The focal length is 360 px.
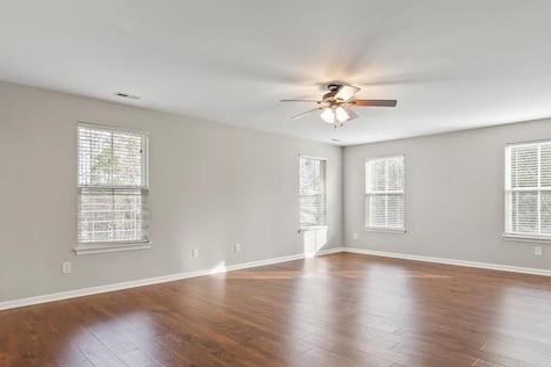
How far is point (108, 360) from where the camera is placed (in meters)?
2.55

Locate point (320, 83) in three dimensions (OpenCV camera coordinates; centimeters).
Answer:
(49, -107, 392)

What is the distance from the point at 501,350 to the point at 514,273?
3.50 m

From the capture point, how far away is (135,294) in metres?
4.43

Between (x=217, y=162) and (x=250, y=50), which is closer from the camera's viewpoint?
(x=250, y=50)

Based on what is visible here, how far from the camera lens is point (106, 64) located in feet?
11.5

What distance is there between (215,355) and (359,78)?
2973mm

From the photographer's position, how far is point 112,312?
3677 millimetres

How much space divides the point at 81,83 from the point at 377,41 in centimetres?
314

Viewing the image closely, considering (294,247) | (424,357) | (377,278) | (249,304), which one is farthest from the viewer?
(294,247)

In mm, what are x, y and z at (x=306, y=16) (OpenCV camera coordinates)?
(220, -1176, 2616)

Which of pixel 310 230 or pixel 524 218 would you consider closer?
pixel 524 218

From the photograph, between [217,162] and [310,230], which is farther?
[310,230]

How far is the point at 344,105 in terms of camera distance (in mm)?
4035

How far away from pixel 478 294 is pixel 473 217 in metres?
2.22

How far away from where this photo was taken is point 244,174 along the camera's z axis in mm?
6251

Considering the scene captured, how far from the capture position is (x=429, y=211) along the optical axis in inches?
264

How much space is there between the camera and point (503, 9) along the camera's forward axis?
97.8 inches

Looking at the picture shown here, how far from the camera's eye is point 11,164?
3.99m

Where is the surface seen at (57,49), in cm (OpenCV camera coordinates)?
(-187, -115, 319)

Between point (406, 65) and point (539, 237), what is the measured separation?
3.96 m

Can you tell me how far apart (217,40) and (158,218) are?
2.94 meters

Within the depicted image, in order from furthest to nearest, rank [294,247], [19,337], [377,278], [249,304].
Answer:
[294,247], [377,278], [249,304], [19,337]
